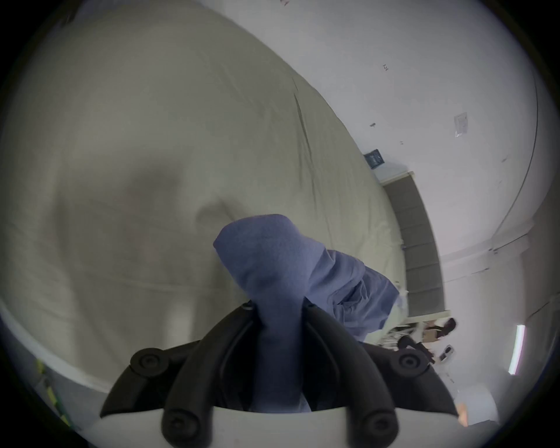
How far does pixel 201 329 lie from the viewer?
4.12 inches

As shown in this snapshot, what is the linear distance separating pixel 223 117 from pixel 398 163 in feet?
4.95

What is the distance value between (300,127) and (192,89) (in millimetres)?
244

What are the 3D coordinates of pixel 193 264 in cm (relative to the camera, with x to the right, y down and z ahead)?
(-6.8, 3.2, 11.6)

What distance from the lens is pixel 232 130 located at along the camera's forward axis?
0.18 m

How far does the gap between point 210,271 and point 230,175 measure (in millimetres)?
97

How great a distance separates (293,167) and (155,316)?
253 millimetres

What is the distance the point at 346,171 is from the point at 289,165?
0.30m

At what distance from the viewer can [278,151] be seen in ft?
0.76

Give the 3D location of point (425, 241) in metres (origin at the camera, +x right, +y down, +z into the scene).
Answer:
(1.021, 0.119, 0.872)

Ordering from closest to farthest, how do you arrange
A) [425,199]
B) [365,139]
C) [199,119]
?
[199,119], [365,139], [425,199]

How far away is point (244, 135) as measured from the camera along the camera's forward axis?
0.19 meters

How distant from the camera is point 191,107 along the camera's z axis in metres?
0.14

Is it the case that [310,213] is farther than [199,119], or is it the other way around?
[310,213]

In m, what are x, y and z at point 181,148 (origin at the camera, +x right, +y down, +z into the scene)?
(-0.093, -0.072, 0.128)

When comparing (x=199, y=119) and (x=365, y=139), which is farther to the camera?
(x=365, y=139)

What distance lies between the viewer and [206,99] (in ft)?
0.52

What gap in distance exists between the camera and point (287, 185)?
224mm

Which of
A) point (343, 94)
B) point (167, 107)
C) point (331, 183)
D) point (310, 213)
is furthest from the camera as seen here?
point (343, 94)

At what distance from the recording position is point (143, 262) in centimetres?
8.9

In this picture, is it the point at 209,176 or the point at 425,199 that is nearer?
the point at 209,176

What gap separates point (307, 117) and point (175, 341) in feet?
1.67

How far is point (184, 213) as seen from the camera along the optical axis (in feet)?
0.40
